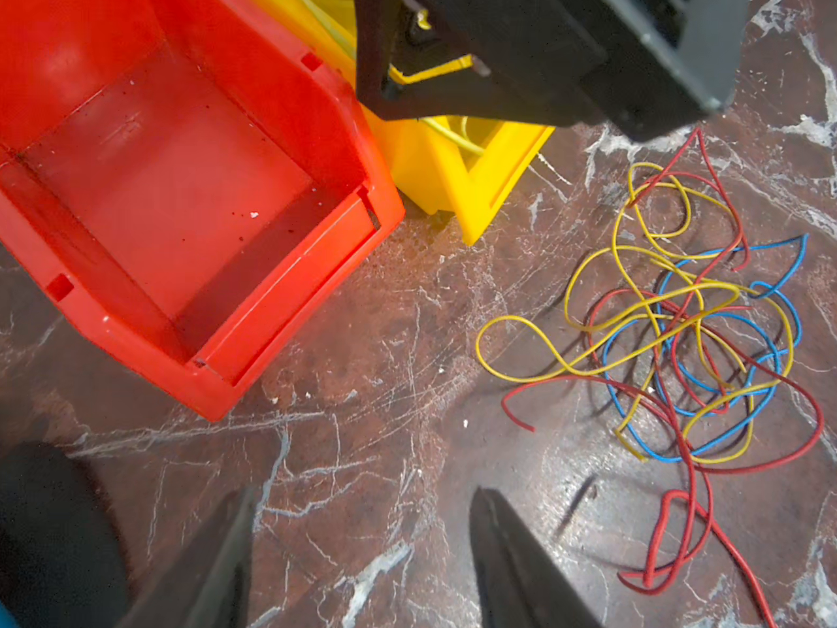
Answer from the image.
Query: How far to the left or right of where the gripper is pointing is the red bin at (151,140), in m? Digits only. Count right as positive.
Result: -0.112
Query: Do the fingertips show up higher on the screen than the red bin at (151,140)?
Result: no
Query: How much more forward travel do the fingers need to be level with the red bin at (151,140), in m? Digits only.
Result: 0.176
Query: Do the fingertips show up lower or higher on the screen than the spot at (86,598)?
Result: higher
